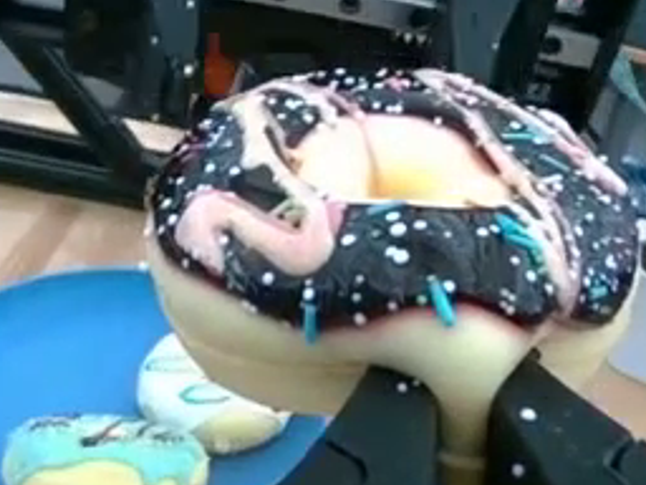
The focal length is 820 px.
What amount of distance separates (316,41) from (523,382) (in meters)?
0.164

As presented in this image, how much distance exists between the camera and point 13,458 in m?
0.323

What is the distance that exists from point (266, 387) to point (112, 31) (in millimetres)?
140

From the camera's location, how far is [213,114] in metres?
0.120

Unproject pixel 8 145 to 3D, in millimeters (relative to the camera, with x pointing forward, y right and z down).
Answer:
(636, -239, -74)

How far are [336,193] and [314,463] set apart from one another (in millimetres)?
44

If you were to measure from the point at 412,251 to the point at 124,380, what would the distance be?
0.368m

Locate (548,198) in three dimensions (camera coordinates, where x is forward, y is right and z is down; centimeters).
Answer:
(11.0, 3.1, -0.6)

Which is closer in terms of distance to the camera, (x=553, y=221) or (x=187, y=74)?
(x=553, y=221)

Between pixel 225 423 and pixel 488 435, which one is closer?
pixel 488 435

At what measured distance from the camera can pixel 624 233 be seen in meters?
0.115

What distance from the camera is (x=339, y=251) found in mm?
99

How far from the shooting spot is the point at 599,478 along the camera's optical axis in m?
0.066

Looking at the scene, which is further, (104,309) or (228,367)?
(104,309)

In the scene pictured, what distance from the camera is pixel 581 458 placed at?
0.070m

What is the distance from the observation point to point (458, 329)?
0.092 m

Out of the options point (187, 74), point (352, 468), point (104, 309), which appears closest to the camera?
point (352, 468)

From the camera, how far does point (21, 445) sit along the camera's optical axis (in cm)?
32.6

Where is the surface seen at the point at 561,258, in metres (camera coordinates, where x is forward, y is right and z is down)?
(0.103, 0.031, 0.002)

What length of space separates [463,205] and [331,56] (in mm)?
143

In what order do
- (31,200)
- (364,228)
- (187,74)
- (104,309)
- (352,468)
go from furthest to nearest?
(31,200)
(104,309)
(187,74)
(364,228)
(352,468)

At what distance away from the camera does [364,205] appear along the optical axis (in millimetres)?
103
